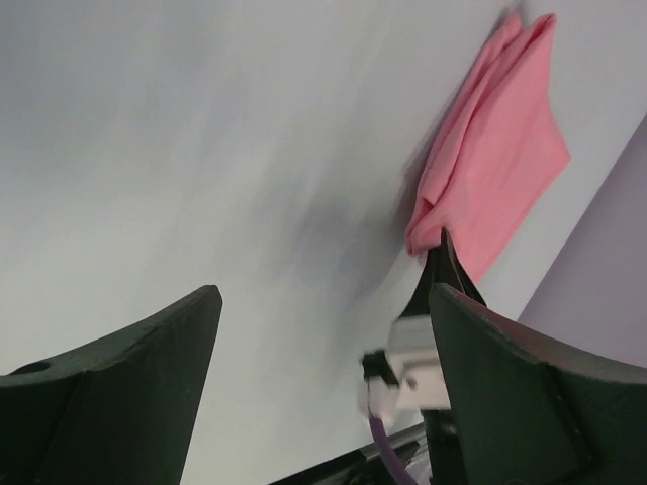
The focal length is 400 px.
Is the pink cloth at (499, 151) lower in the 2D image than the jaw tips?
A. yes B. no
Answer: B
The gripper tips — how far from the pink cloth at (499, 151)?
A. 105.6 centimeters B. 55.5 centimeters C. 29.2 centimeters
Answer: C
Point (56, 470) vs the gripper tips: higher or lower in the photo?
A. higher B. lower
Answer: B
